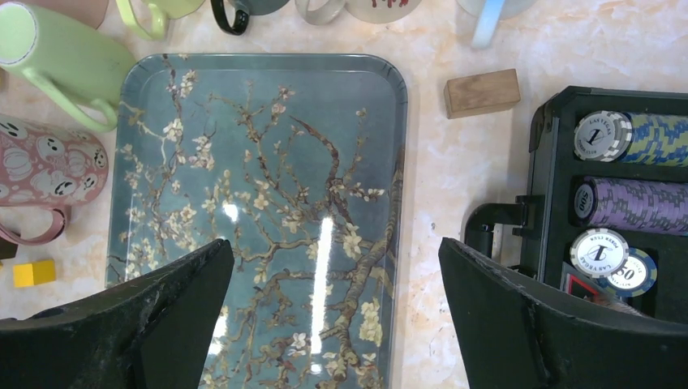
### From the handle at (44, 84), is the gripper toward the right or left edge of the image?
Right

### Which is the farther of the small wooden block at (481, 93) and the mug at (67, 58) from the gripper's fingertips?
The mug

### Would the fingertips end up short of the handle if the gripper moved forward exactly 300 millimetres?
No

